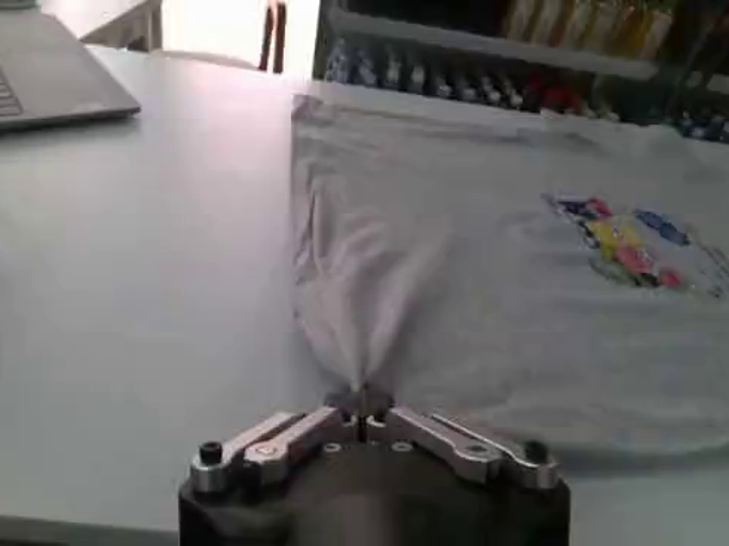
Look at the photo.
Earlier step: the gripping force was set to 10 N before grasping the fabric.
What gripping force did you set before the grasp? 10 N
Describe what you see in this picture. A two-fingered gripper is pinching the edge of a pale grey shirt with a colourful print, laid on a light table with part of a laptop at the left and shelves of bottles behind.
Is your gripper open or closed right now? Closed, pinching the fabric
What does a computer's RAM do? It temporarily holds the data and programs the computer is currently using.
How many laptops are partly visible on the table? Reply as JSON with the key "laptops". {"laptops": 1}
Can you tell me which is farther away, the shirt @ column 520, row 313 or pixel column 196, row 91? Pixel column 196, row 91
